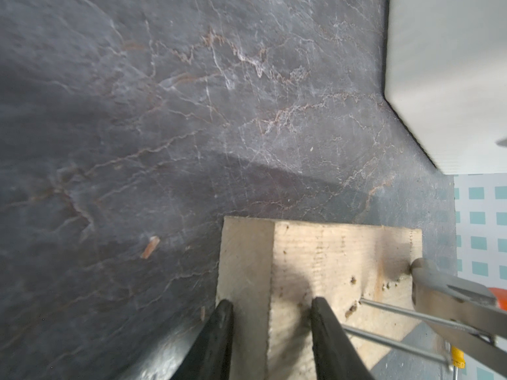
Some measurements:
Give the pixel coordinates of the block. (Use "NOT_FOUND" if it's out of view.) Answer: (327,249)
